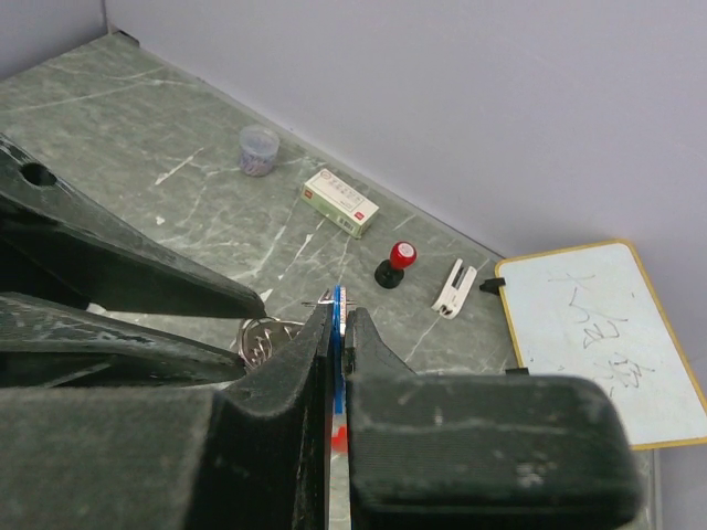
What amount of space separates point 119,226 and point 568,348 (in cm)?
61.7

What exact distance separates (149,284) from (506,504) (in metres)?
0.149

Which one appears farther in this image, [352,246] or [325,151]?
[325,151]

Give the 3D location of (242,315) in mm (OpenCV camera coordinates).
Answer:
(-45, 20, 164)

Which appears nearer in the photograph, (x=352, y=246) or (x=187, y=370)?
(x=187, y=370)

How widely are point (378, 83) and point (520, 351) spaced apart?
1.474 feet

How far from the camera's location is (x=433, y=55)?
59.1 cm

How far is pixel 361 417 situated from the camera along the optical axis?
36mm

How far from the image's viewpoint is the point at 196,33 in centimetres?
72.1

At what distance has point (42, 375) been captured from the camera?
5.28 inches

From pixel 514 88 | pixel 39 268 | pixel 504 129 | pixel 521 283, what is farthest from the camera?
pixel 521 283

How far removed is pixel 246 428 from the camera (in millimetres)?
40

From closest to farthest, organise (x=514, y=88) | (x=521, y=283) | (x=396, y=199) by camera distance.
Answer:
(x=514, y=88) → (x=521, y=283) → (x=396, y=199)

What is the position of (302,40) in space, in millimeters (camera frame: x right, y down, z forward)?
(-90, -335, 652)

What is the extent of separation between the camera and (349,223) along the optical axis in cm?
66.1

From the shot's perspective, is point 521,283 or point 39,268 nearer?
point 39,268

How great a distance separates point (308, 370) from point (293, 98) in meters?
0.719

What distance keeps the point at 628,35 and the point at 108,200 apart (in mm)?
670

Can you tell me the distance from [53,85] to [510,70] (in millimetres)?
671

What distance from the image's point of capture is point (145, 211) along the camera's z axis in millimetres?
587

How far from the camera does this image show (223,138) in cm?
70.5

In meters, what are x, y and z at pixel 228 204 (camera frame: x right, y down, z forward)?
(-0.196, -0.084, 0.637)

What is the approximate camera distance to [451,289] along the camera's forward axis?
25.62 inches
